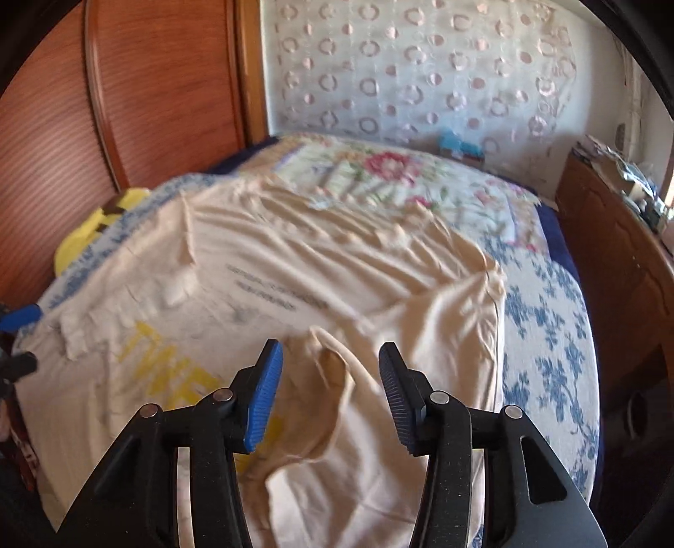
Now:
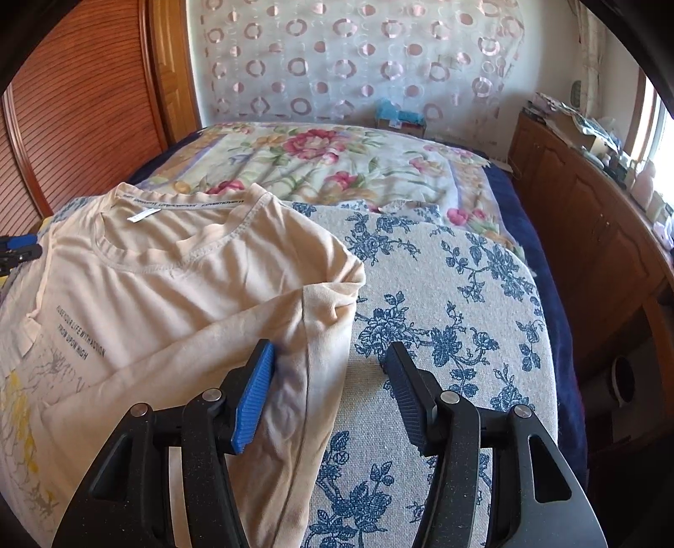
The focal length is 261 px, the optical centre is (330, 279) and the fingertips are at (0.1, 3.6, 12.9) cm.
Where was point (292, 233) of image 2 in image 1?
[458, 244]
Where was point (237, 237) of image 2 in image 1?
[416, 237]
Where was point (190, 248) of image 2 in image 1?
[386, 238]
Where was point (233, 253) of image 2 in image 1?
[422, 248]
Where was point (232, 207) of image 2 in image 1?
[404, 216]
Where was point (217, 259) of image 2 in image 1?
[410, 250]
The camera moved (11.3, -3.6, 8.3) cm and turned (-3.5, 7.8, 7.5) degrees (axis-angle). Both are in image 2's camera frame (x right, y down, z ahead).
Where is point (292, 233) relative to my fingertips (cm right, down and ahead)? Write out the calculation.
In image 1: (458, 244)
Lens distortion: too large to triangulate
Estimated depth ≈ 16.7 cm
Right of the camera = (x − centre x) × depth / focal length = (292 − 330) × 16.7 / 261 = -2.4 cm
Down from the camera = (y − centre y) × depth / focal length = (233 − 279) × 16.7 / 261 = -2.9 cm
From the fingertips = (right, down, depth) − fingertips = (-2.4, -2.9, 16.7) − (0.1, 3.6, 12.9) = (-2.5, -6.5, 3.8) cm
Between the fingers? no
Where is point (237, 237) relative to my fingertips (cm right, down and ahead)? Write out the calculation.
In image 1: (416, 237)
Lens distortion: too large to triangulate
Estimated depth ≈ 17.1 cm
Right of the camera ≈ -6.4 cm
Down from the camera ≈ -2.9 cm
From the fingertips = (right, down, depth) − fingertips = (-6.4, -2.9, 17.1) − (0.1, 3.6, 12.9) = (-6.5, -6.5, 4.2) cm
Between the fingers? no
